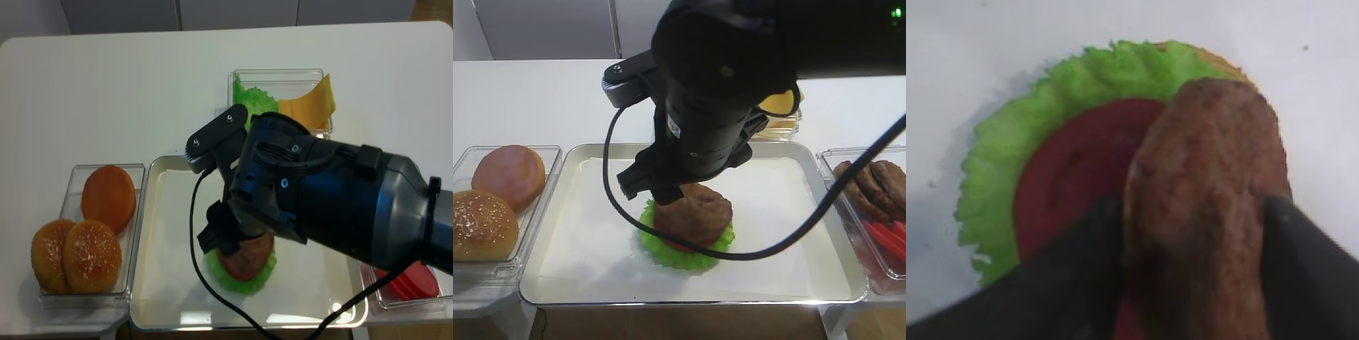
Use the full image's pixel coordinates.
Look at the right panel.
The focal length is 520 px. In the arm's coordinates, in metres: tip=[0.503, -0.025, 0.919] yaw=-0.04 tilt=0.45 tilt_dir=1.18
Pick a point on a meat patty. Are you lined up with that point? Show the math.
Meat patty: at (1200, 246)
Spot straight below the gripper: (1195, 235)
Offset right in the picture ≈ -0.001 m
Offset up in the picture ≈ 0.000 m
Picture right, in the arm's axes = (cos(yaw), sin(yaw)) = (cos(-0.04), sin(-0.04)) = (0.999, -0.040)
Picture up, in the arm's axes = (-sin(yaw), cos(yaw)) = (0.040, 0.999)
Move = offset right · picture right + offset up · picture up = -0.001 · (0.999, -0.040) + 0.000 · (0.040, 0.999) = (-0.001, 0.000) m
Target = tip + move = (0.503, -0.025) + (-0.001, 0.000) = (0.502, -0.025) m
Distance to move = √((-0.001)² + 0.000²) = 0.001 m
Lined up (within 0.02 m)? 0.001 < 0.02, so yes
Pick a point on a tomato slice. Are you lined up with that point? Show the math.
Tomato slice: at (1072, 178)
Spot straight below the gripper: (1195, 235)
Offset right in the picture ≈ -0.032 m
Offset up in the picture ≈ 0.011 m
Picture right, in the arm's axes = (cos(yaw), sin(yaw)) = (cos(-0.04), sin(-0.04)) = (0.999, -0.040)
Picture up, in the arm's axes = (-sin(yaw), cos(yaw)) = (0.040, 0.999)
Move = offset right · picture right + offset up · picture up = -0.032 · (0.999, -0.040) + 0.011 · (0.040, 0.999) = (-0.032, 0.012) m
Target = tip + move = (0.503, -0.025) + (-0.032, 0.012) = (0.471, -0.013) m
Distance to move = √((-0.032)² + 0.012²) = 0.034 m
Lined up (within 0.02 m)? 0.034 ≥ 0.02, so no
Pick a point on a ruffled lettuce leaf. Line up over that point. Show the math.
Ruffled lettuce leaf: at (1029, 128)
Spot straight below the gripper: (1195, 235)
Offset right in the picture ≈ -0.047 m
Offset up in the picture ≈ 0.027 m
Picture right, in the arm's axes = (cos(yaw), sin(yaw)) = (cos(-0.04), sin(-0.04)) = (0.999, -0.040)
Picture up, in the arm's axes = (-sin(yaw), cos(yaw)) = (0.040, 0.999)
Move = offset right · picture right + offset up · picture up = -0.047 · (0.999, -0.040) + 0.027 · (0.040, 0.999) = (-0.046, 0.029) m
Target = tip + move = (0.503, -0.025) + (-0.046, 0.029) = (0.457, 0.004) m
Distance to move = √((-0.046)² + 0.029²) = 0.054 m
Lined up to begin with (within 0.02 m)? 0.054 ≥ 0.02, so no
